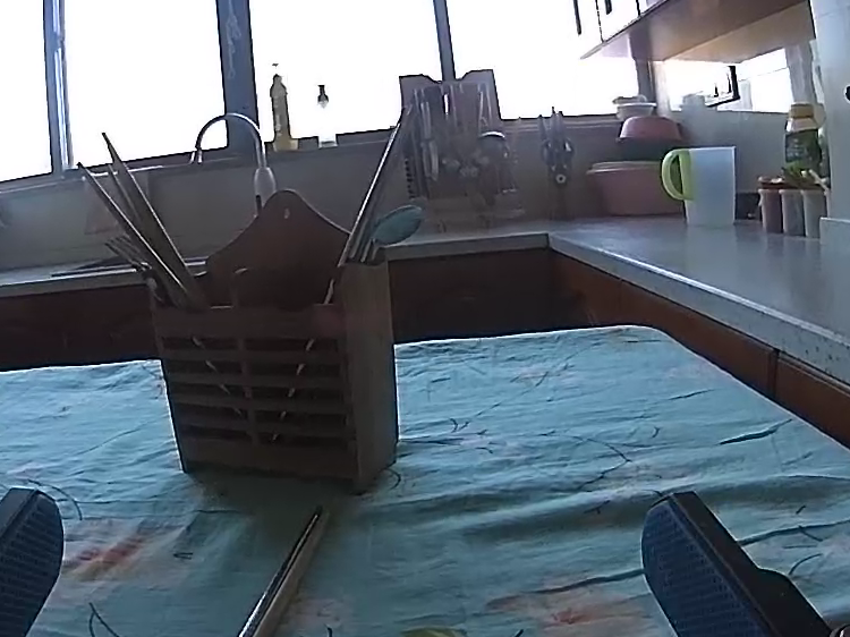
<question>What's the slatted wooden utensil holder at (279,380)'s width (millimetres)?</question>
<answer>About 158 mm across.</answer>
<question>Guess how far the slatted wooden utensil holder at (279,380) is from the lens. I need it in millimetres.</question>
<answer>423 mm.</answer>
